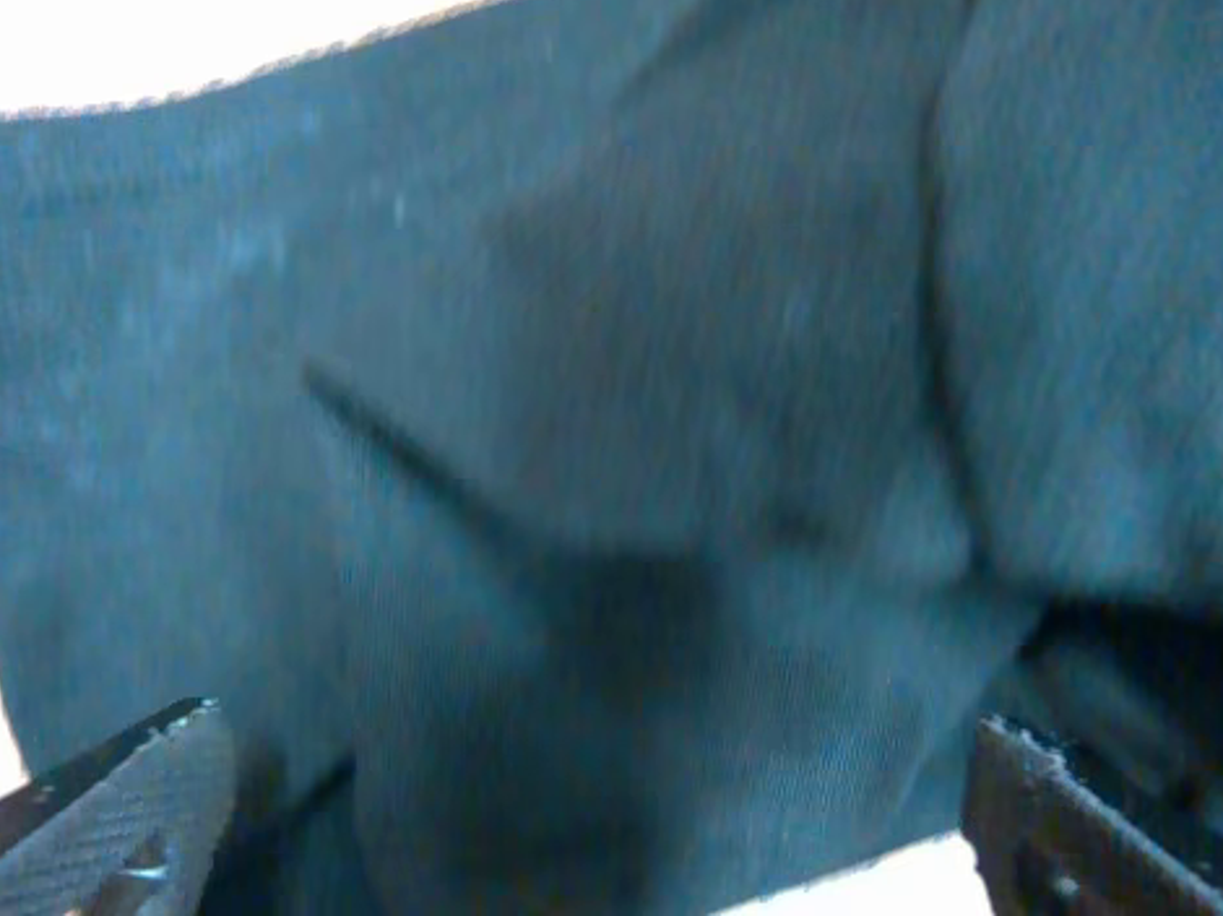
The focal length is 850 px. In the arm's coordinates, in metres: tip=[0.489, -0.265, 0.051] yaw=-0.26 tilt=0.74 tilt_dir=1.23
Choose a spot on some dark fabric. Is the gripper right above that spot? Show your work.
Dark fabric: pixel (552, 383)
Spot straight below the gripper: (579, 730)
Error right in the picture ≈ -0.006 m
Error up in the picture ≈ 0.060 m
Picture right, in the arm's axes = (cos(yaw), sin(yaw)) = (cos(-0.26), sin(-0.26)) = (0.966, -0.257)
Picture up, in the arm's axes = (-sin(yaw), cos(yaw)) = (0.257, 0.966)
Move = error right × picture right + error up × picture up = -0.006 × (0.966, -0.257) + 0.060 × (0.257, 0.966) = (0.010, 0.060) m
New position = tip + move = (0.489, -0.265) + (0.010, 0.060) = (0.499, -0.205) m
Length of the move = √(0.010² + 0.060²) = 0.061 m
Lined up (within 0.02 m)? 0.061 ≥ 0.02, so no
